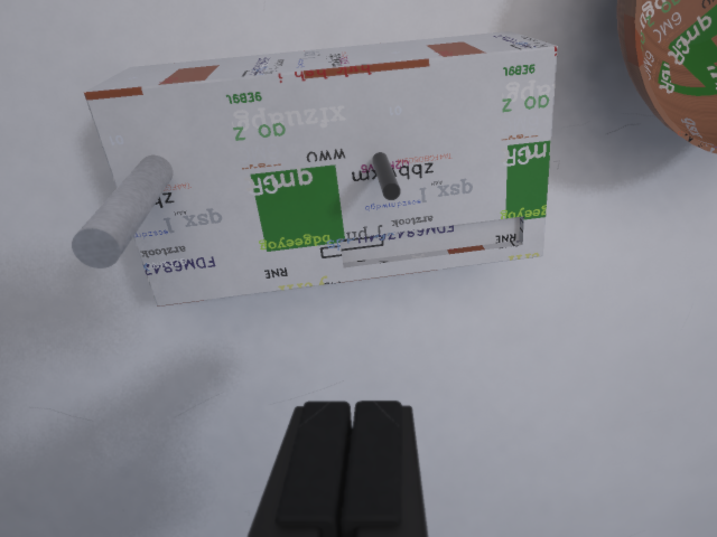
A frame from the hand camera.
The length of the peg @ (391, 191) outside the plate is 2.4 cm.
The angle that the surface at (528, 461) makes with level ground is 0°.
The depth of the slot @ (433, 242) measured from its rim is 0.3 cm.
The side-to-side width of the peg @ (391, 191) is 0.4 cm.
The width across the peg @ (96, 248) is 0.8 cm.
